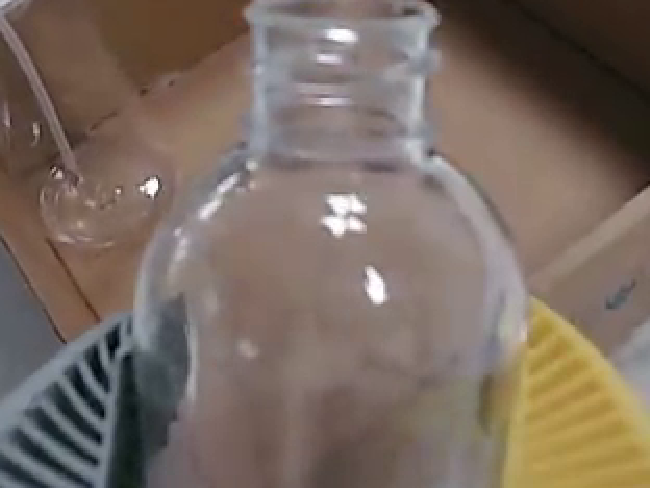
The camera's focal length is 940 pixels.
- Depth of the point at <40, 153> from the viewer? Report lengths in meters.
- Approximately 0.233 m
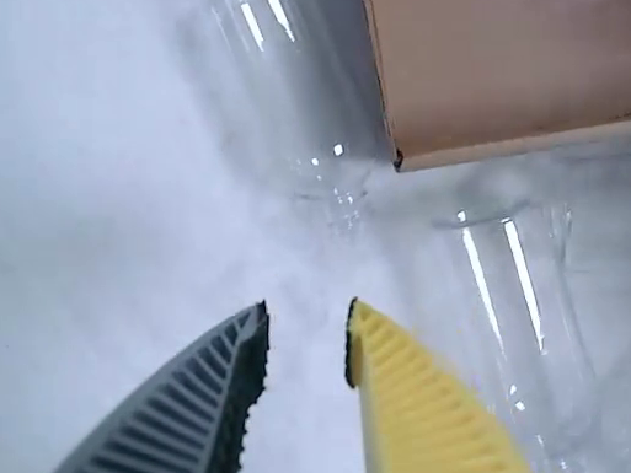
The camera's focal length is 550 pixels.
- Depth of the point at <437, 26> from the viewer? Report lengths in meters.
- Approximately 0.226 m
